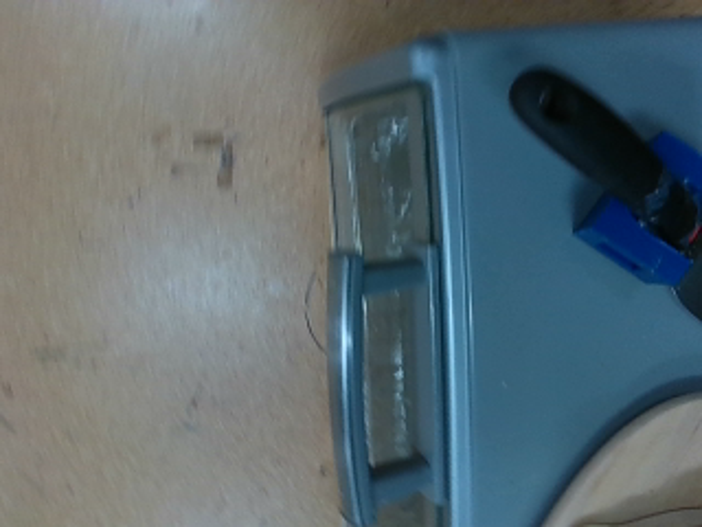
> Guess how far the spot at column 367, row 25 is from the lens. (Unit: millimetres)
Approximately 524 mm
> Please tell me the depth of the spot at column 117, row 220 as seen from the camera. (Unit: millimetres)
Approximately 521 mm
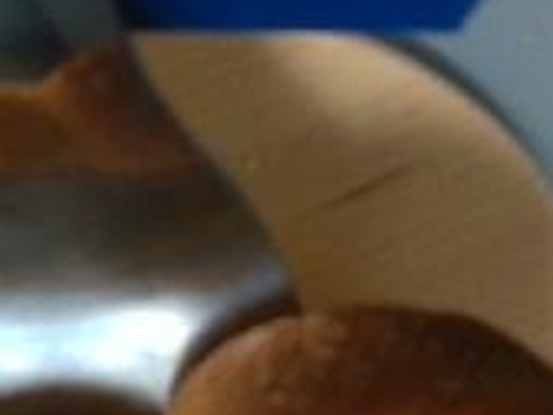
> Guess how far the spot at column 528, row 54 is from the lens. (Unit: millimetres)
Approximately 127 mm
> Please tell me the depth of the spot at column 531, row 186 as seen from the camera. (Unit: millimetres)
Approximately 112 mm
